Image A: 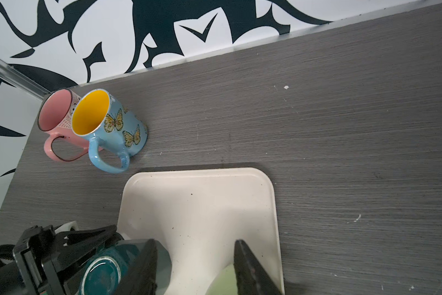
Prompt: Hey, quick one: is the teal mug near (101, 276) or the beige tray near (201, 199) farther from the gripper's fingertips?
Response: The beige tray

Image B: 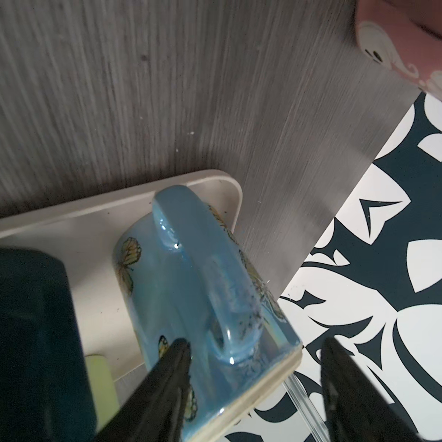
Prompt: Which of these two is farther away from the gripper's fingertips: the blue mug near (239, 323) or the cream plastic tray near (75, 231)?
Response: The cream plastic tray

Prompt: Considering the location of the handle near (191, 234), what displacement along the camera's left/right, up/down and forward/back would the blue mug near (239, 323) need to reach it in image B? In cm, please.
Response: Left by 2.2 cm; up by 3.2 cm; forward by 1.1 cm

